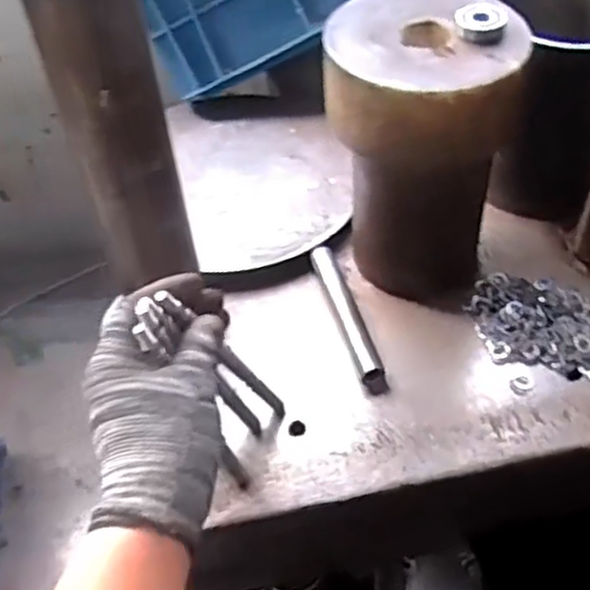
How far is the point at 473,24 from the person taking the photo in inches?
20.64

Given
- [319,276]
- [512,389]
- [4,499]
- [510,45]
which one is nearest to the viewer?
[510,45]

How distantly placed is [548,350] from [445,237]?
0.410ft

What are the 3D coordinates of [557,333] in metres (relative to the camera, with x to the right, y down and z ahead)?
(0.215, 0.032, 0.601)

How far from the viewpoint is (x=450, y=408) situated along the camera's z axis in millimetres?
580

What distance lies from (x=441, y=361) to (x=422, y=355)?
0.017 metres

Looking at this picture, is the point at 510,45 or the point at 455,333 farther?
the point at 455,333

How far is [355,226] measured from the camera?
65.2 centimetres

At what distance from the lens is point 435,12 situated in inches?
21.07

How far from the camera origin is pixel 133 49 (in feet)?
1.472

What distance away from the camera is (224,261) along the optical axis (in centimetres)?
67.7

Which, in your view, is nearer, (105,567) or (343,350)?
(105,567)

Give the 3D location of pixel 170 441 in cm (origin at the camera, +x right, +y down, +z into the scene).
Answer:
(-6.6, 7.8, 41.1)

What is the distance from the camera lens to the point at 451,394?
587 millimetres

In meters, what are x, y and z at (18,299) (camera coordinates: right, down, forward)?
(-0.465, 0.006, 1.302)

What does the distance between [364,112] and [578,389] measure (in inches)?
10.88

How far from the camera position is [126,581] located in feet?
1.291

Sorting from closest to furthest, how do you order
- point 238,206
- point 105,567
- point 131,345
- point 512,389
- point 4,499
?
point 105,567 → point 131,345 → point 512,389 → point 238,206 → point 4,499

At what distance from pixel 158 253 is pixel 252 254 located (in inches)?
5.67

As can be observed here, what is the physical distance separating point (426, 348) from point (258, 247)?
17.9 cm

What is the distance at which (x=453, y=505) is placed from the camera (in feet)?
2.980

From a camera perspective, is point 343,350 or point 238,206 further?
point 238,206

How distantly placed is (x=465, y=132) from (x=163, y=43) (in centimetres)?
39.0
